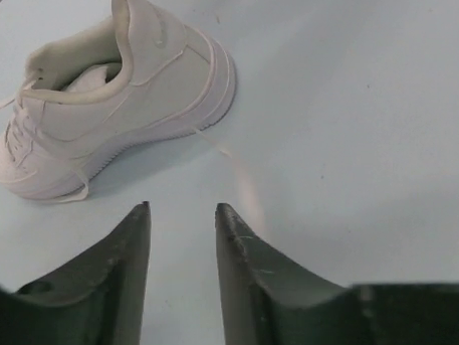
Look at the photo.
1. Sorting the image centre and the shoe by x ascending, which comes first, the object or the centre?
the object
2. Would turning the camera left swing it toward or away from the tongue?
toward
